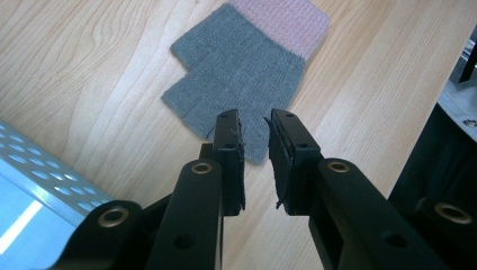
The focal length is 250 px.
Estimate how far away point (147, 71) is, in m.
0.202
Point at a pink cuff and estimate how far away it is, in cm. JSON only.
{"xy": [290, 19], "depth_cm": 22.2}
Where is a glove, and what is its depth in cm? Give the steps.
Position in the image: (244, 52)
Opposite edges: (186, 35), (296, 89)
Span in the image = sqrt((296 - 186)**2 + (89 - 35)**2) = 123 px
Real span ~ 10.3 cm
Depth = focal length * real span / span in the image = 250 * 10.3 / 123 = 20.9 cm
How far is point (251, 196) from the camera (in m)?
0.192
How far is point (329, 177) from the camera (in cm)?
7.0
